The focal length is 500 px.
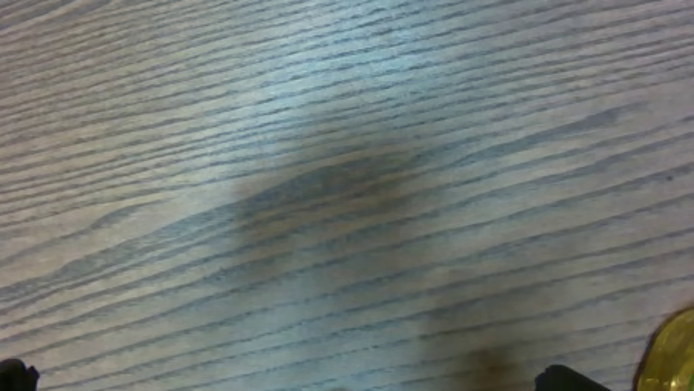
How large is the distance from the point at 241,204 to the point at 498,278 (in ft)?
0.342

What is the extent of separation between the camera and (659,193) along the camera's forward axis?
0.628 ft

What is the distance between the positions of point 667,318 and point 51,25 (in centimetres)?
26.5

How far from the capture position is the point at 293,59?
0.189 m

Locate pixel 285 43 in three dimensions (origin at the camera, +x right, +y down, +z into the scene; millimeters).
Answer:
(-24, -57, 188)

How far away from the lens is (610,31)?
0.606 feet

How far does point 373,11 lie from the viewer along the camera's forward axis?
18.6 cm

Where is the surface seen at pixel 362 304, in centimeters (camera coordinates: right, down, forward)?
(0.6, 4.4, 20.0)

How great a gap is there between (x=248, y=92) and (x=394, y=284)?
9.4cm

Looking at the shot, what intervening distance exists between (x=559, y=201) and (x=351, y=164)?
0.257ft

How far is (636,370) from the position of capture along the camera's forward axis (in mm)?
200

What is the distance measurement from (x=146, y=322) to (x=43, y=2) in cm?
13.8

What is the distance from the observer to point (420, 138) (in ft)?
0.627

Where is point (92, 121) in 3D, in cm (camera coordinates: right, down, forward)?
(-10.4, -3.0, 19.4)

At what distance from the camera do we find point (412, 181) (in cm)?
19.3

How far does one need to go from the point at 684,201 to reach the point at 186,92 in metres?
0.190

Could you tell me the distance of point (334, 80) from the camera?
0.189 m

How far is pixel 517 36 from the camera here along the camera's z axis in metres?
0.186
